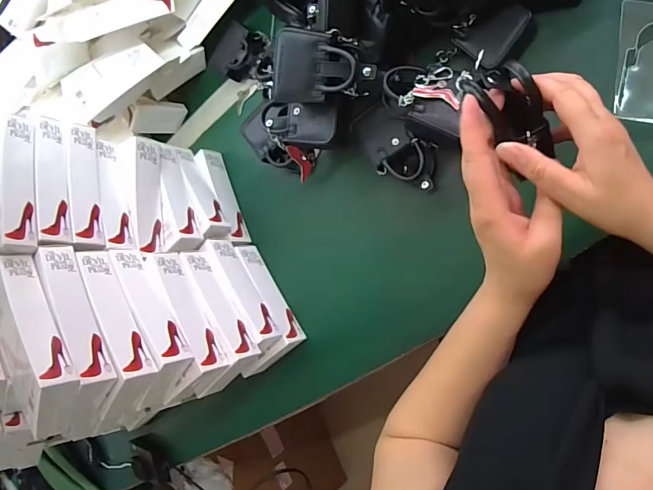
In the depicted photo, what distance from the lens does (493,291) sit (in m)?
0.32

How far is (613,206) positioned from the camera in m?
0.27

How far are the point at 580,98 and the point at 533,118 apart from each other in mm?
42

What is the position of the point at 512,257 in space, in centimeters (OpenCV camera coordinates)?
(12.4, 0.9, 29.8)

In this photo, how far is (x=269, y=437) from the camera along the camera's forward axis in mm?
1214

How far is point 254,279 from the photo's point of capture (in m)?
0.57

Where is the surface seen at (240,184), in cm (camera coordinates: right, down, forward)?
(-12.0, -7.9, 63.2)

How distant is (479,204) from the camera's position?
301mm

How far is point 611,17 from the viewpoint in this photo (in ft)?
1.28

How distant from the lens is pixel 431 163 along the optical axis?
0.47m

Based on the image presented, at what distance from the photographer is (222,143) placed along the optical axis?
647mm

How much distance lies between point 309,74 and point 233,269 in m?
0.24

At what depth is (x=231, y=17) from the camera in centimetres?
62.0

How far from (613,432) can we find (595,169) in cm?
16.9

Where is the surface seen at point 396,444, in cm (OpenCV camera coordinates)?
(5.0, 17.2, 37.9)
